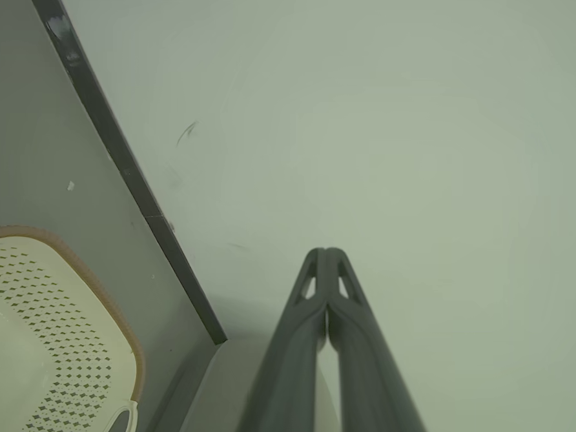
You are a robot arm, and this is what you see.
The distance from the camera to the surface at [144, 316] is 28 inches.
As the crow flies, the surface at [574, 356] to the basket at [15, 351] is 43 inches.
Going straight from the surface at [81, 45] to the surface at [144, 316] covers 21 inches.
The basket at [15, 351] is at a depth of 18 inches.
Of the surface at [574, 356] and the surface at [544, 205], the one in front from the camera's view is the surface at [544, 205].
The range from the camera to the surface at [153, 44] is 21 inches.
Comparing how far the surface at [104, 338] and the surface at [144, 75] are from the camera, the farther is the surface at [144, 75].
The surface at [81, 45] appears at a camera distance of 22 inches.
